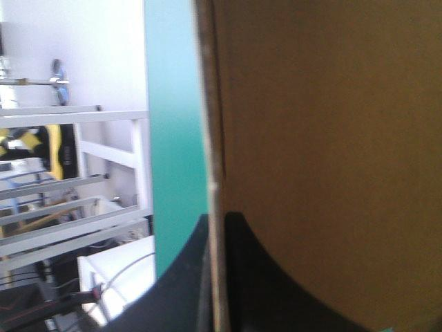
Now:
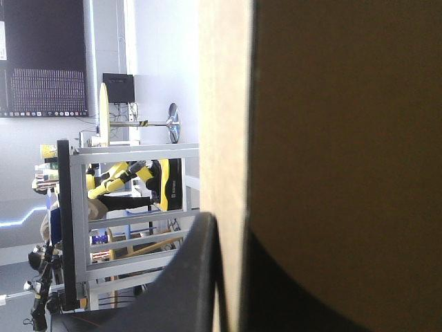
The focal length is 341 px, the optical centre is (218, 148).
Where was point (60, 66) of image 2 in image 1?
out of view
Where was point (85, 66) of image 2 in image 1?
out of view
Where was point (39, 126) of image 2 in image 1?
out of view
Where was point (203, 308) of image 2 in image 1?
on the gripper
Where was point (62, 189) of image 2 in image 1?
out of view
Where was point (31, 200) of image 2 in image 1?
out of view
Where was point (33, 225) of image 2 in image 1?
out of view
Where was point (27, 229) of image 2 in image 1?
out of view
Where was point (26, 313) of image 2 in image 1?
out of view
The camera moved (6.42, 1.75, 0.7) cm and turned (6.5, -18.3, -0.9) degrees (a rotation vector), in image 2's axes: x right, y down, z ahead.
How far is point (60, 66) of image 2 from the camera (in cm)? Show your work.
Match in image 1: out of view, so can't triangulate
Estimated depth ~ 455.4 cm
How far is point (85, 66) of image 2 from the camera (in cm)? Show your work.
Match in image 1: out of view, so can't triangulate
Estimated depth ~ 469.2 cm
